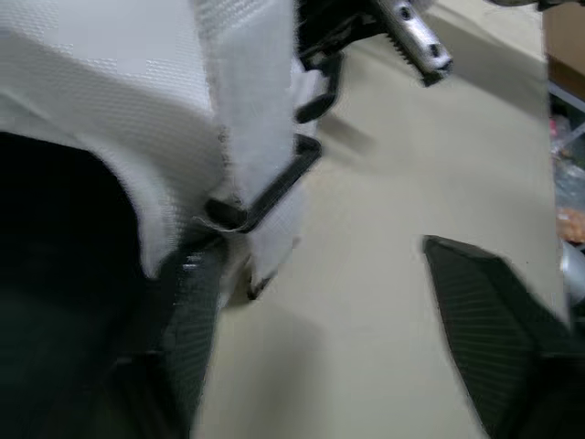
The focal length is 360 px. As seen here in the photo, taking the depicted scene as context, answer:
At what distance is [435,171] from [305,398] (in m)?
0.133

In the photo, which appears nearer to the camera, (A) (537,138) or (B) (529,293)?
(B) (529,293)

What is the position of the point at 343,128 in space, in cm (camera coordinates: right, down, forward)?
(2.5, -4.8, 18.7)

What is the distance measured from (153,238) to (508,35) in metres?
0.345

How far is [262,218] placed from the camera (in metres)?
0.083

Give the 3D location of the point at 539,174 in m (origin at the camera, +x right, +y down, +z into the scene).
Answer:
(0.153, -0.029, 0.221)

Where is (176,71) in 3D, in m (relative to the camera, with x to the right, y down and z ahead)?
(-0.028, -0.036, 0.086)

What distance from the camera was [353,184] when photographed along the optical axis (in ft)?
0.562

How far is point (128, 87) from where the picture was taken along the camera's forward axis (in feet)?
0.254

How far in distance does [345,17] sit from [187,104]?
11.2 cm

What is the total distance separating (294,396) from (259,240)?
6.0cm

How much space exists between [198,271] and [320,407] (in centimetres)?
7.2

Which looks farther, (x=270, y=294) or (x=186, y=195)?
(x=270, y=294)

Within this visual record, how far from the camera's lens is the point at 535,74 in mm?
282

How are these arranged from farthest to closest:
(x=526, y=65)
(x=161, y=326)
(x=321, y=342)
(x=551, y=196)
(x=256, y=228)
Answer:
(x=526, y=65) > (x=551, y=196) > (x=321, y=342) > (x=256, y=228) > (x=161, y=326)

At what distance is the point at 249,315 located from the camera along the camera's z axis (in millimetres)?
127

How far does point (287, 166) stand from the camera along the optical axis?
3.44 inches

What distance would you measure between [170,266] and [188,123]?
0.032 metres

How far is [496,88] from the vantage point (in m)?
0.253

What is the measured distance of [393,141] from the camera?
19.3 cm

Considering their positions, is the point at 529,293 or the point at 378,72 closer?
the point at 529,293

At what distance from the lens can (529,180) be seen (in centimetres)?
21.4

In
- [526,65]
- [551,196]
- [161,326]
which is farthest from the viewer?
[526,65]
